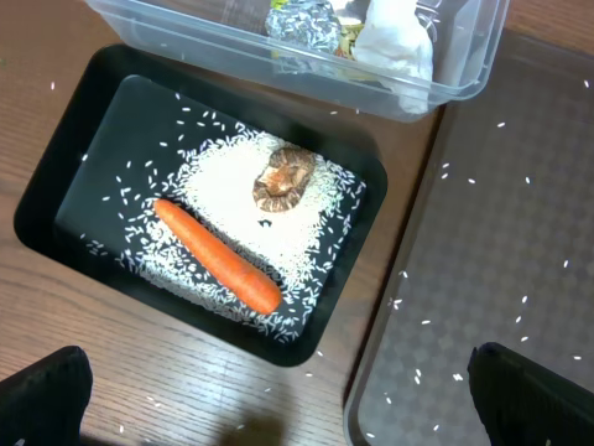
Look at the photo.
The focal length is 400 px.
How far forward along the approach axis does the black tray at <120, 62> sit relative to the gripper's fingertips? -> 13 inches
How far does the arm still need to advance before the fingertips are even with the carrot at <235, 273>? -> 8 inches
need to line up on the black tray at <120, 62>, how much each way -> left: 6 inches, up: 2 inches
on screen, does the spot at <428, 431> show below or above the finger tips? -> below
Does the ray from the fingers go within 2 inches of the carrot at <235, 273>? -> no
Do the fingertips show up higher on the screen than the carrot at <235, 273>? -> no
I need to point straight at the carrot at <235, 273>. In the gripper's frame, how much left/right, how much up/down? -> left: 2 inches, down: 4 inches
